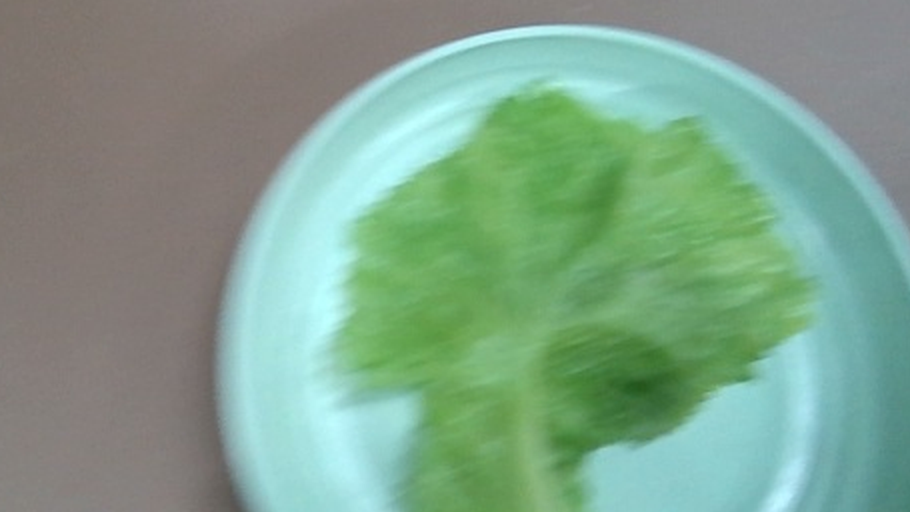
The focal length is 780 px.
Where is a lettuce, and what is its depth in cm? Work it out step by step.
Pixel: (569, 281)
Opposite edges: (410, 451), (708, 137)
Size in pixels = √((708 − 410)² + (451 − 137)²) = 433 px
Real size ≈ 12.8 cm
Depth = focal length × real size / size in pixels = 780 × 12.8 / 433 = 23.1 cm
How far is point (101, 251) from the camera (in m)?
0.239
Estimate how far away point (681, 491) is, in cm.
22.0
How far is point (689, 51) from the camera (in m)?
0.242
